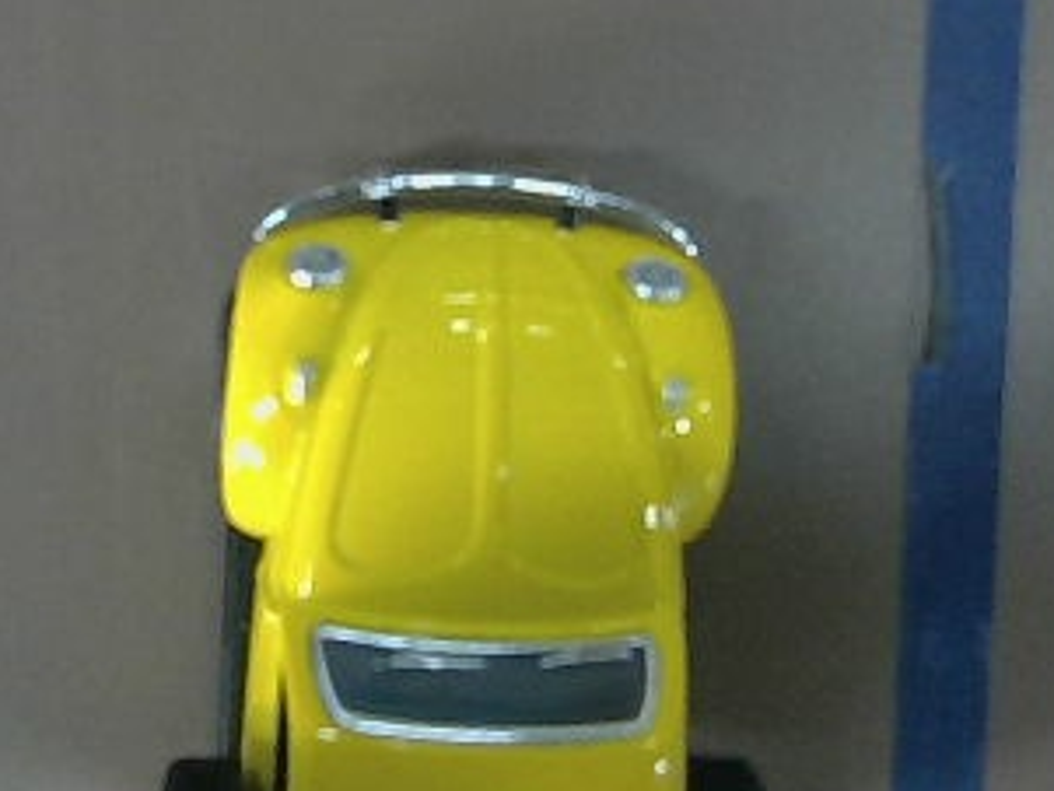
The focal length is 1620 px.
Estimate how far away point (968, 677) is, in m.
0.174
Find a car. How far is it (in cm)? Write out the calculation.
Position in the image: (477, 425)
Edge pixels: (239, 638), (684, 638)
Apparent size = 684 - 239 = 445 px
Real size: about 3.9 cm
Distance from the camera = focal length * real size / apparent size = 1620 * 3.9 / 445 = 14.2 cm
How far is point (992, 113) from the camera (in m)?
0.166
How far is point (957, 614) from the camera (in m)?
0.173
